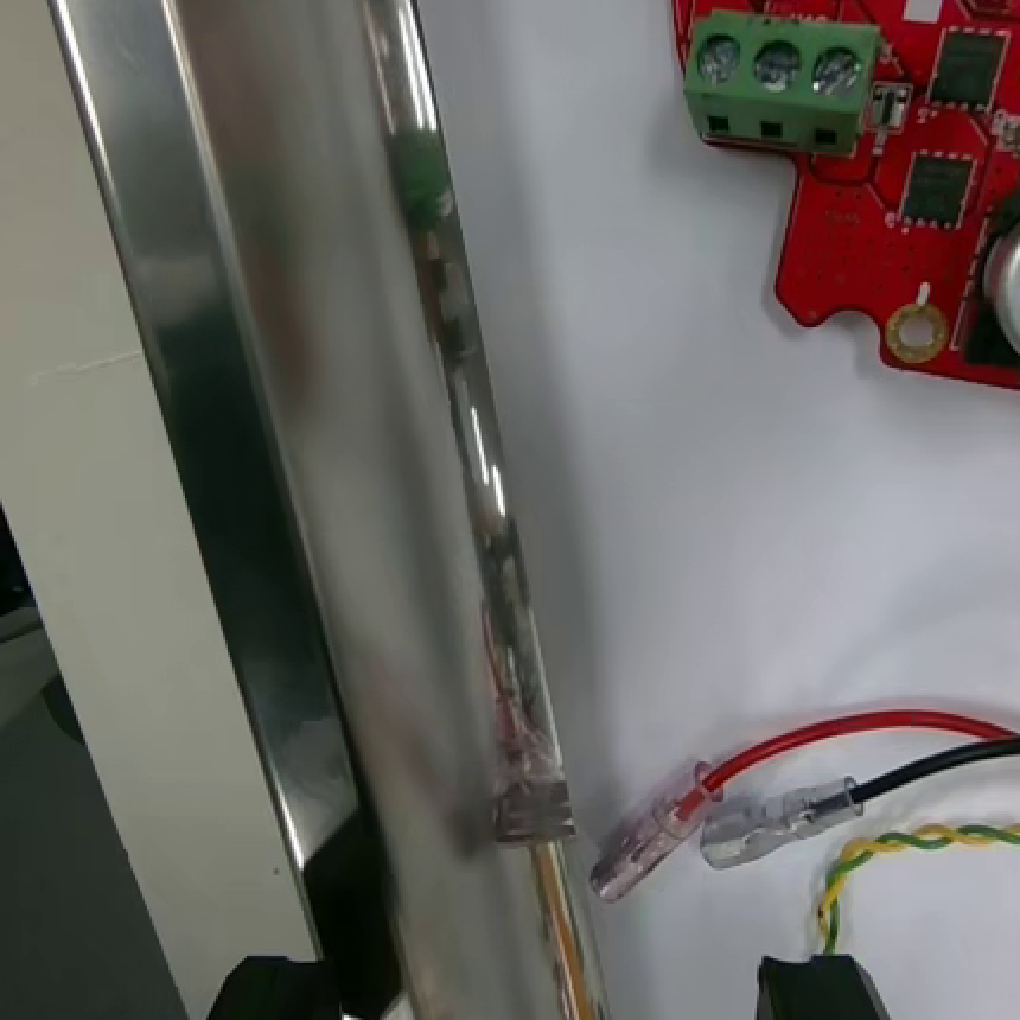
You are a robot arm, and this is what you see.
**Going by the picture, should the green terminal block @ column 769, row 81 be shifted left or right to make it less off-centre?
[a] right [b] left**
b

**Which way, left or right, should you tell someone standing in front of the camera and facing it to turn so the green terminal block @ column 769, row 81 is straight ahead?
[a] left [b] right**
a

